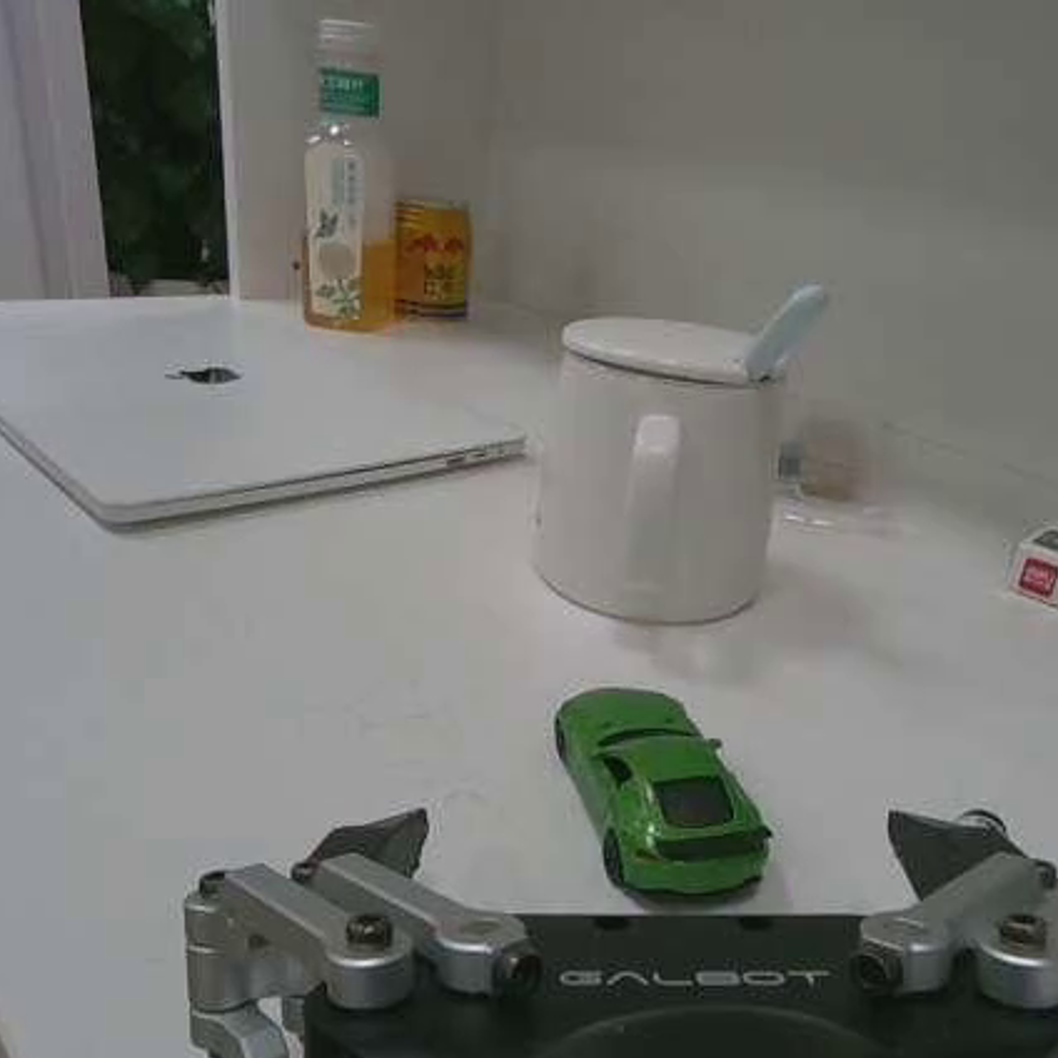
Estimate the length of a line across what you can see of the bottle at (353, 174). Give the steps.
Actual size: about 6.0 cm
Edges: (305, 174), (393, 174)
Size in pixels = 393 - 305 = 88 px
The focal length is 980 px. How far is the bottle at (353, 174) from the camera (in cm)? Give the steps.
Distance from the camera = focal length * actual size / size in pixels = 980 * 6.0 / 88 = 66.8 cm
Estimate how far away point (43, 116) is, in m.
1.801
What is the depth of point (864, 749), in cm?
30.4
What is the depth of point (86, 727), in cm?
26.5
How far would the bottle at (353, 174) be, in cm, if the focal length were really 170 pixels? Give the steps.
Distance from the camera = focal length * actual size / size in pixels = 170 * 6.0 / 88 = 11.6 cm
